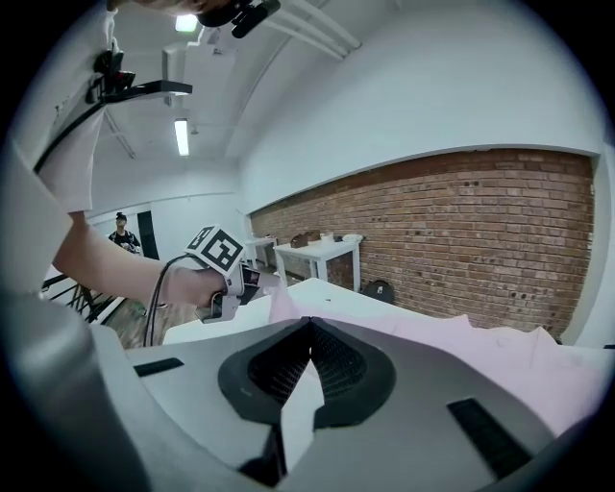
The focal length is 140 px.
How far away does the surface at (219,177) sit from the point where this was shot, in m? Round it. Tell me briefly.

It's roughly 3.3 meters from the lens.

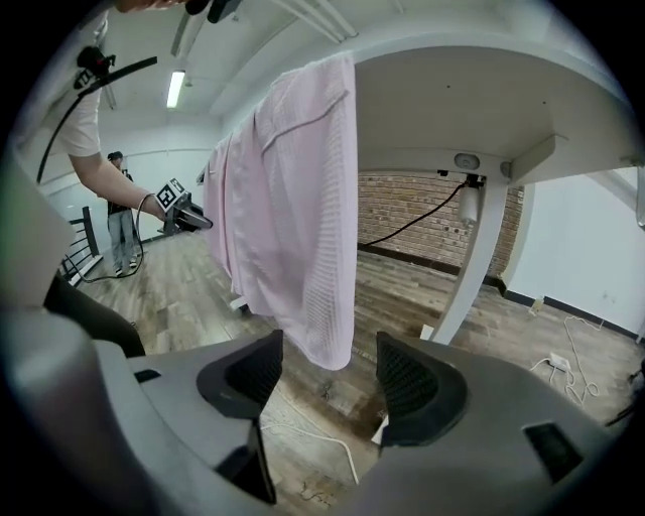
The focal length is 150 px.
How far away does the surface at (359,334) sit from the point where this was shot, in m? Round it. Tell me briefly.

It's roughly 0.7 meters from the lens.

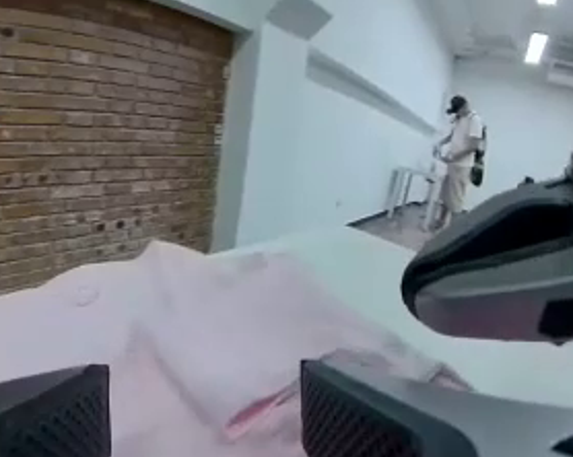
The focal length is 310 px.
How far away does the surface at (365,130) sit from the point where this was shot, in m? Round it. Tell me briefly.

It's roughly 3.1 meters from the lens.

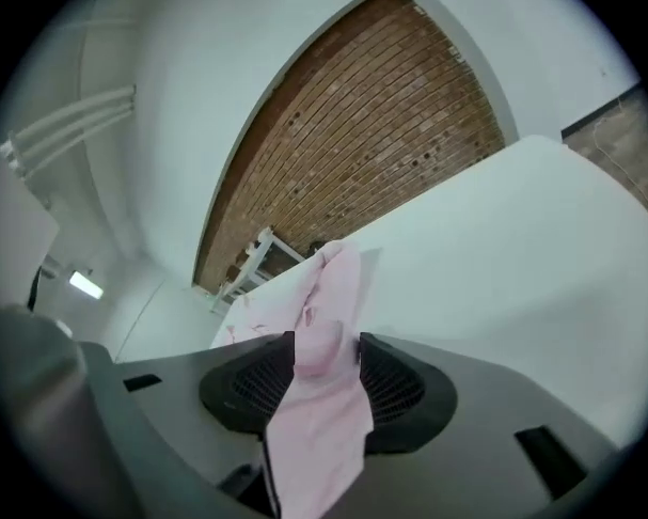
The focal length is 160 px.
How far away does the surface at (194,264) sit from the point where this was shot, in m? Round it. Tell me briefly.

It's roughly 2.4 meters from the lens.

